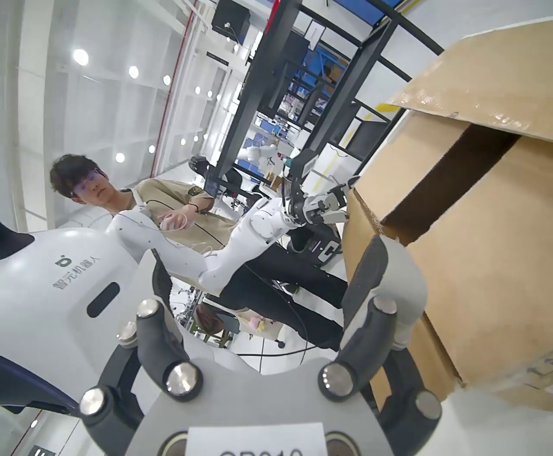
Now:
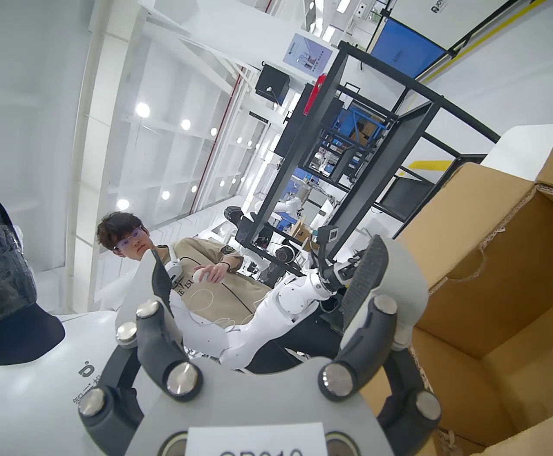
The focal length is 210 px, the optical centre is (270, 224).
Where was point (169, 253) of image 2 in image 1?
[133, 197]
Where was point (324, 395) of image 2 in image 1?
on the gripper
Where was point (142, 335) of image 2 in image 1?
on the gripper
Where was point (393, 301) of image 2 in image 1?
on the gripper
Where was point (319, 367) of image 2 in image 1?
on the gripper
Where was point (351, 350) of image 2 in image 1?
on the gripper
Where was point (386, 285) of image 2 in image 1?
on the gripper
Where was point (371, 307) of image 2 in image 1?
on the gripper
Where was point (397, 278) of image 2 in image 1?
on the gripper
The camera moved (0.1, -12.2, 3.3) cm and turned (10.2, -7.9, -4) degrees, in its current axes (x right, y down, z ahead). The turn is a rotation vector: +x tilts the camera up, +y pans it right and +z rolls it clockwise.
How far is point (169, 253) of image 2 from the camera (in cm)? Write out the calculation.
Same point in image 1: (133, 197)
Lens distortion: small
With the camera's turn undone = (133, 197) rotated by (-10.2, 7.9, 4) degrees = (173, 227)
Shift in y = 227 − 253 = -26 px
Pixels from centre = 227 − 224 = 3 px
Depth = (focal length × move down − pixels from centre × move ahead) / shift = (210 × (-12.2) − 3 × 3.3) / (-26) = (-2562 − 9.9) / (-26) = -2571.9 / (-26) = 98.9 cm
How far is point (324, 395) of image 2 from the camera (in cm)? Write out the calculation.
Same point in image 1: it moves with the camera, so can't triangulate
Estimated depth ≈ 5.4 cm
